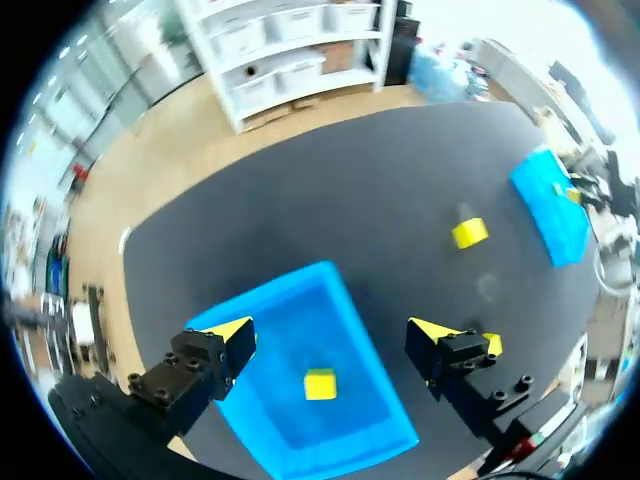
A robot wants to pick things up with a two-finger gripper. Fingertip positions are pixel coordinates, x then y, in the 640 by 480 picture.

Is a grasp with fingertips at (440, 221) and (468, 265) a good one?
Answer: No

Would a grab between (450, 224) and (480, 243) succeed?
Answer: Yes

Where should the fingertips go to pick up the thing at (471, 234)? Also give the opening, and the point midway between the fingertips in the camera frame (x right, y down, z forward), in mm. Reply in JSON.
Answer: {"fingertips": [[462, 214], [471, 257]], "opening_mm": 64, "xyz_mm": [197, -13, 255]}

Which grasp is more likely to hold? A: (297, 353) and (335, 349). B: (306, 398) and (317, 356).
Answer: B

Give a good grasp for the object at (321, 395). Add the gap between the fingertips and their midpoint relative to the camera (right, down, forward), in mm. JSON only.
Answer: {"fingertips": [[299, 379], [344, 379]], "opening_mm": 53, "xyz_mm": [-9, 158, 210]}

